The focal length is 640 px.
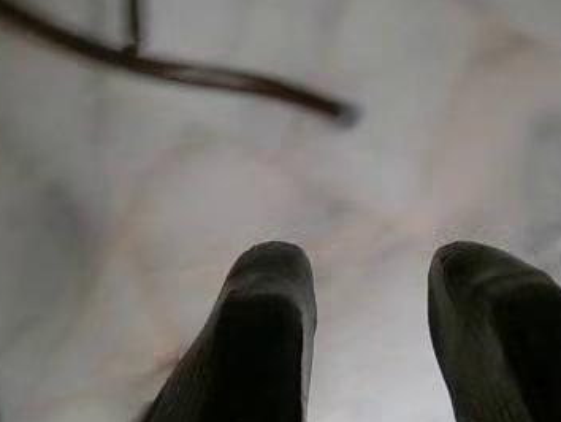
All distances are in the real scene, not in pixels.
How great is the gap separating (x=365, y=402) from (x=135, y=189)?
0.32 metres

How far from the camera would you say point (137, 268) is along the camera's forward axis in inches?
26.11

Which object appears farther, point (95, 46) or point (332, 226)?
point (332, 226)

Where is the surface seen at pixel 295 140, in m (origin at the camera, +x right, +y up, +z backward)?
(0.017, 0.076, -0.694)

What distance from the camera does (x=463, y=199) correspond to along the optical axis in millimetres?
676

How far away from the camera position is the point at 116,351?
2.119ft

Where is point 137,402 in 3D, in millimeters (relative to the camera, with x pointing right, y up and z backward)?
(-142, -190, -634)

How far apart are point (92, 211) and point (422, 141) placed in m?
0.36

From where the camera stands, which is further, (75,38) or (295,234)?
(295,234)

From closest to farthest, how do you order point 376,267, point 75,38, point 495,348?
point 495,348, point 75,38, point 376,267

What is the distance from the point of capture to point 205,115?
0.70 meters

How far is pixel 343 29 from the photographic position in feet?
2.51

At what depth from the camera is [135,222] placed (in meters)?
0.68

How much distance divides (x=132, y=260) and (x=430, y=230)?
1.019ft

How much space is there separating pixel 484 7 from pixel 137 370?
591 millimetres

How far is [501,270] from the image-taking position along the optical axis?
0.260 ft

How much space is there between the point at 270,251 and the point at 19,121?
73.3 centimetres

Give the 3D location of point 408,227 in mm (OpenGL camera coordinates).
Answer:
(133, -18, -665)

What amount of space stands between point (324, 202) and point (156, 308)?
0.672 ft

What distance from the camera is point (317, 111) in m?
0.65

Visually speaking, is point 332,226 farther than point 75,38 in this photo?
Yes

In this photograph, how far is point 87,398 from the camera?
638 mm

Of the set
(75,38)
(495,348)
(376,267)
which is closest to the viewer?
(495,348)
